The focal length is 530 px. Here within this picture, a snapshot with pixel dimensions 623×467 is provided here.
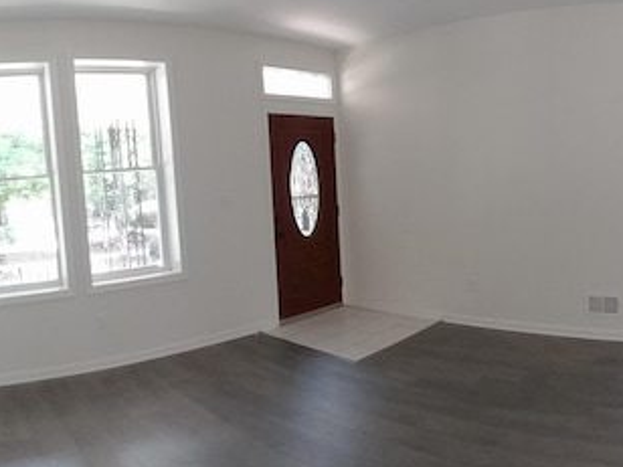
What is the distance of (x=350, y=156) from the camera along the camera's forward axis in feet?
18.9

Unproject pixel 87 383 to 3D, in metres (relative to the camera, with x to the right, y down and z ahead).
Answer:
(-1.61, 1.10, 4.22)

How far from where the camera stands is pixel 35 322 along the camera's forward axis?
440 cm

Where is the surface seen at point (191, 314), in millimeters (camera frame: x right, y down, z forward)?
(-1010, 698, 4843)

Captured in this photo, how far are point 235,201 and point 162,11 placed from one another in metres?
1.67

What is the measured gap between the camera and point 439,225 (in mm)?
5046

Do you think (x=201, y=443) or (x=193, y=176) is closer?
(x=201, y=443)

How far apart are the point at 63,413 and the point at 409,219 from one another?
328 cm

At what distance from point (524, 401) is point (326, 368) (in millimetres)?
1473

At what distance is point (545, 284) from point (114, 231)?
12.2 feet

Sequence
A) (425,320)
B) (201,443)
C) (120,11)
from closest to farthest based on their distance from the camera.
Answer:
(201,443)
(120,11)
(425,320)

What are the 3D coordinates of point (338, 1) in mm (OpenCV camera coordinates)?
(224, -1770, 3994)

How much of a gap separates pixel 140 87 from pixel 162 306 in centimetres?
188

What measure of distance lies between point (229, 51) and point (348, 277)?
105 inches

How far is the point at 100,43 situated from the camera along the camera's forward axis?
4426mm

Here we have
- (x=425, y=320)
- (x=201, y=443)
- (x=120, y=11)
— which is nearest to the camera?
(x=201, y=443)

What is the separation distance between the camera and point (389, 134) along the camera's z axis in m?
5.35

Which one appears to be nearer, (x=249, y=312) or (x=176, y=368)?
(x=176, y=368)

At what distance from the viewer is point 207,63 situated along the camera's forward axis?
15.7ft

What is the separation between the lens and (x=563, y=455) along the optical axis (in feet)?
8.34

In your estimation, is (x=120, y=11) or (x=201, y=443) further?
(x=120, y=11)

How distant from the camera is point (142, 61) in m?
4.56

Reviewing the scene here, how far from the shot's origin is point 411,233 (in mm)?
5278
